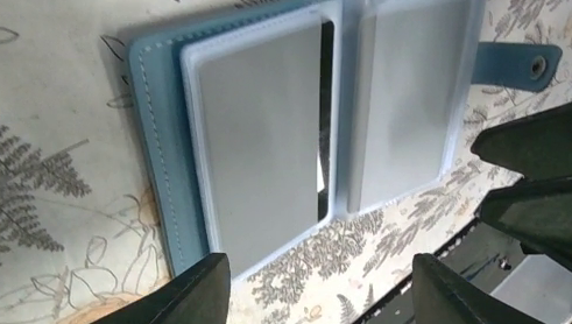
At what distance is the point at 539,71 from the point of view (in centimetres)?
21.4

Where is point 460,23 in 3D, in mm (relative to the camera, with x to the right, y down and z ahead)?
(71, -56, 201)

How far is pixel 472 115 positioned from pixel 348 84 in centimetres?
12.2

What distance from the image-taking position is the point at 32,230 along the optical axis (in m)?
0.143

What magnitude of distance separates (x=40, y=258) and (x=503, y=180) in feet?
0.980

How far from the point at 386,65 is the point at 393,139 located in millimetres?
35

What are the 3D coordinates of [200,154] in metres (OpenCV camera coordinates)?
(-0.025, -0.002, 0.152)

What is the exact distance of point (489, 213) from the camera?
7.17 inches

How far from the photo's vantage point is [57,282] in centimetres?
15.5

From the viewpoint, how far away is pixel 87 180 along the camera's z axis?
0.147 metres

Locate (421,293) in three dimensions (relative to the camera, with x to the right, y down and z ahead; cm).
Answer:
(3.7, 3.6, 13.2)

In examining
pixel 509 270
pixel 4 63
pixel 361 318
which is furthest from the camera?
pixel 509 270

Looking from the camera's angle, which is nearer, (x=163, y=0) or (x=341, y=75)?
(x=163, y=0)

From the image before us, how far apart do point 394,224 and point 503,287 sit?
253 millimetres

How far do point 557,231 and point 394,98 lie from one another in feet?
0.261

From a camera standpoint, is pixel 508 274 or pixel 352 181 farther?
pixel 508 274

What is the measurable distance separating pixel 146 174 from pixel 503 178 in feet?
0.885

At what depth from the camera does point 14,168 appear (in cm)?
13.3

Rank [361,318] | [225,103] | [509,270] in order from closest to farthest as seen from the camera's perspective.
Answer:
[225,103] → [361,318] → [509,270]

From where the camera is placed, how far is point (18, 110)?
0.127 m

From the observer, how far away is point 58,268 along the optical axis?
0.501 ft

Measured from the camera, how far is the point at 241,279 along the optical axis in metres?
0.191

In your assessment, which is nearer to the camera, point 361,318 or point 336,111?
point 336,111
